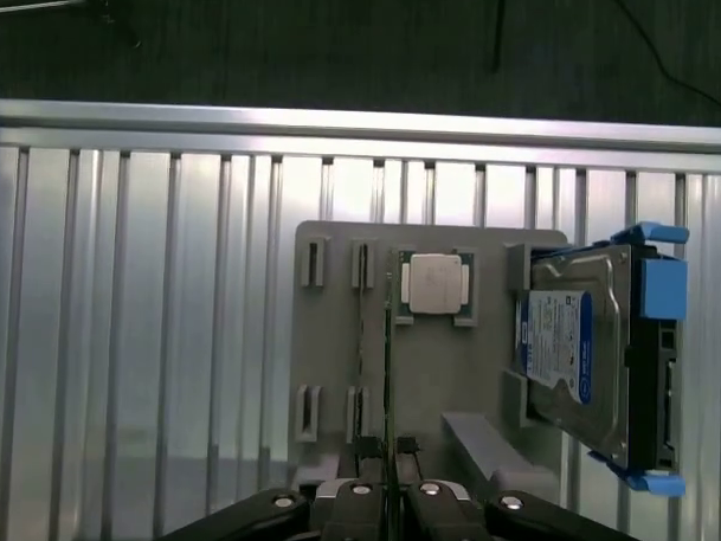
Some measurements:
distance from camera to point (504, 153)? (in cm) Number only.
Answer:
36.6
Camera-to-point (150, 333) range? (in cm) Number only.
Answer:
35.7
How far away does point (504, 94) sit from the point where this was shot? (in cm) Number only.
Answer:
122.8
